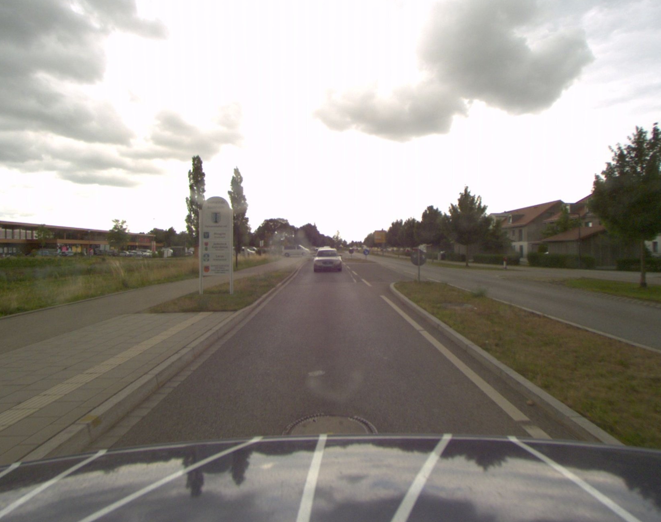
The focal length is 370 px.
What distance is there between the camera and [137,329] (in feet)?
23.1

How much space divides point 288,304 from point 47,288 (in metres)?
13.1

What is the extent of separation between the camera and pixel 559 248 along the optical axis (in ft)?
106

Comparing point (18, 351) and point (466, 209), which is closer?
point (18, 351)

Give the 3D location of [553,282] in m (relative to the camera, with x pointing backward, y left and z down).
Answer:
(-17.84, -10.64, 1.03)

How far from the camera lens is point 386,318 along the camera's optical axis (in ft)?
26.9

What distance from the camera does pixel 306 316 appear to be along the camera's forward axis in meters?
8.72

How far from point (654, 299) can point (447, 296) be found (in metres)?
6.83

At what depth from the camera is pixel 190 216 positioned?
61918 mm

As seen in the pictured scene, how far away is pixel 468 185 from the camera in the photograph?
3361 centimetres

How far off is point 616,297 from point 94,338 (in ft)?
48.0

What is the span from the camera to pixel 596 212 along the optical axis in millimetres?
15442

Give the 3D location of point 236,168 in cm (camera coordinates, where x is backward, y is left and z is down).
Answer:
(-6244, 1631, -1593)

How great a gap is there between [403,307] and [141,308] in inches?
270

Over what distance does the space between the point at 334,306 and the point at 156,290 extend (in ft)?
25.9

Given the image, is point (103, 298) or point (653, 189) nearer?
point (103, 298)

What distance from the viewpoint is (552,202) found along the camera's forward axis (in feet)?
212

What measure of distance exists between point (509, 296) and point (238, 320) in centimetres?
847

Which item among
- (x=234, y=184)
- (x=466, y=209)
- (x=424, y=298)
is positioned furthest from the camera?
(x=234, y=184)

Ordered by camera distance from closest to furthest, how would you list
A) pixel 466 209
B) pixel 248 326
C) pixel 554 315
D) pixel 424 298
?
pixel 248 326 → pixel 554 315 → pixel 424 298 → pixel 466 209

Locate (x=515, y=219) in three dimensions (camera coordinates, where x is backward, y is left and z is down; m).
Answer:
(-70.40, -34.97, -7.99)

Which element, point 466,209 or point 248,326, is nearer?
point 248,326

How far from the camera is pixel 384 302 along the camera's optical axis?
10.4m
